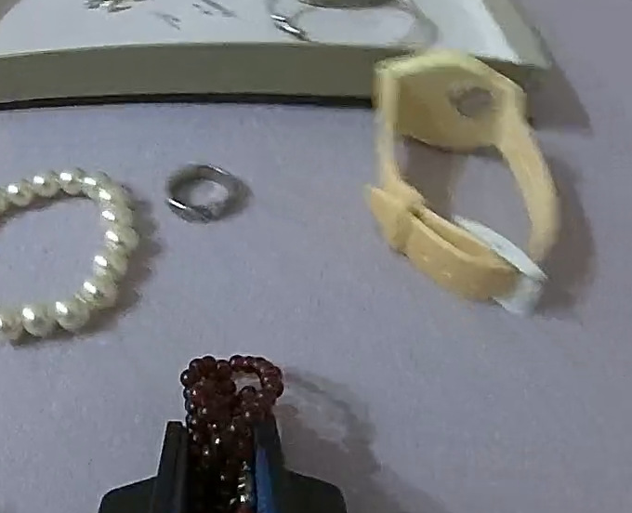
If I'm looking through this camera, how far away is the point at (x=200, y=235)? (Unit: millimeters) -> Approx. 169 mm.
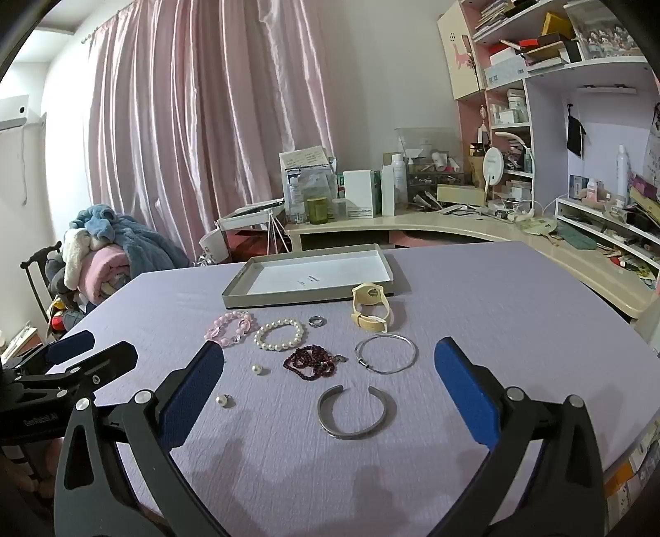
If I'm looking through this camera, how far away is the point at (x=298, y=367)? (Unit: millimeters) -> Approx. 283 mm.
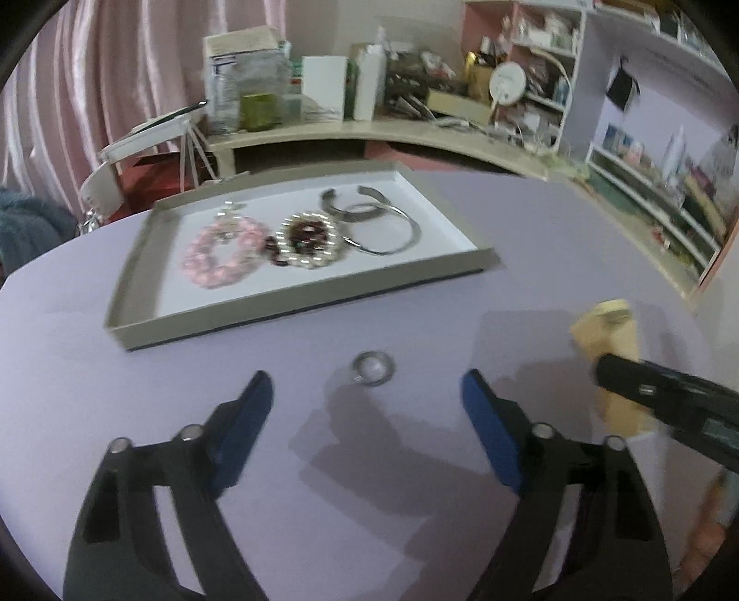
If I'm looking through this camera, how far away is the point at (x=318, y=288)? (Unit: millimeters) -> Approx. 173 mm.
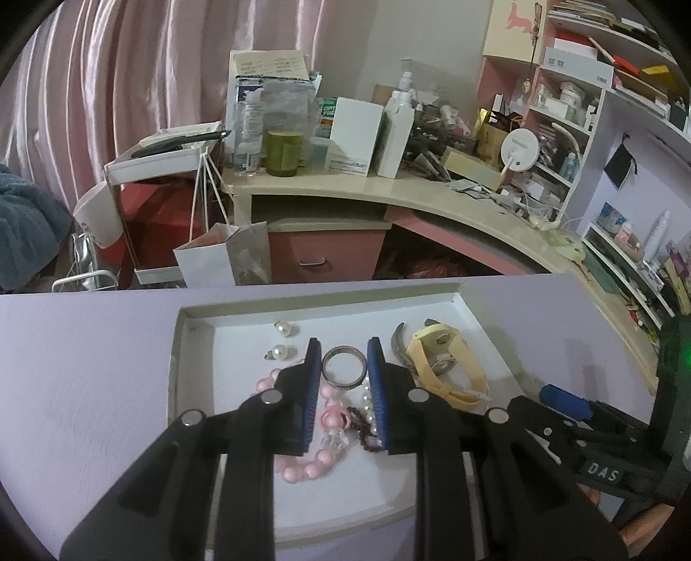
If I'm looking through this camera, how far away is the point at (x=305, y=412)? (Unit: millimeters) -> Approx. 74 mm.
